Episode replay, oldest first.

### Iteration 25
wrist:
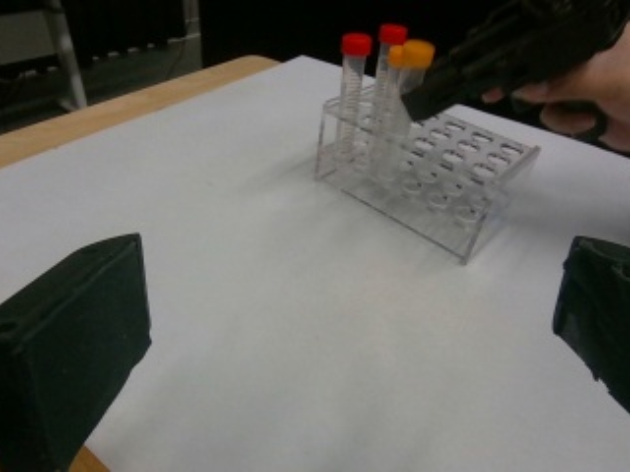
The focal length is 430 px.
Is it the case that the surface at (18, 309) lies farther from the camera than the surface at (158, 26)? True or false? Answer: False
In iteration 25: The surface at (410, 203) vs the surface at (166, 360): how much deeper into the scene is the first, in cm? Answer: Looks like 11.3 cm.

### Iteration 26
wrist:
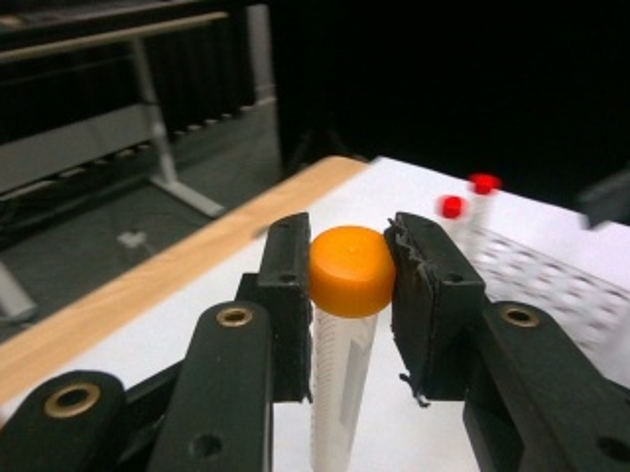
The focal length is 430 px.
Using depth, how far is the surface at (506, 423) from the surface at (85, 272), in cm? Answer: Close to 161.7 cm.
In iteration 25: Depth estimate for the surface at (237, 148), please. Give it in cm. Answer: The camera is 42.3 cm from the surface at (237, 148).
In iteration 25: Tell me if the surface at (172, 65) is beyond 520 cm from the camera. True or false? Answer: False
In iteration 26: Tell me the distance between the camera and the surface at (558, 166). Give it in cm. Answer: The surface at (558, 166) sits about 101.8 cm away.
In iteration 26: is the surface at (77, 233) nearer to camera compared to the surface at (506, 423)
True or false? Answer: False
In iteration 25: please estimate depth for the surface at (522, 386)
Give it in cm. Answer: Looks like 24.6 cm.
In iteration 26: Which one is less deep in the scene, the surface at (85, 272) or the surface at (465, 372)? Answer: The surface at (465, 372), I think.
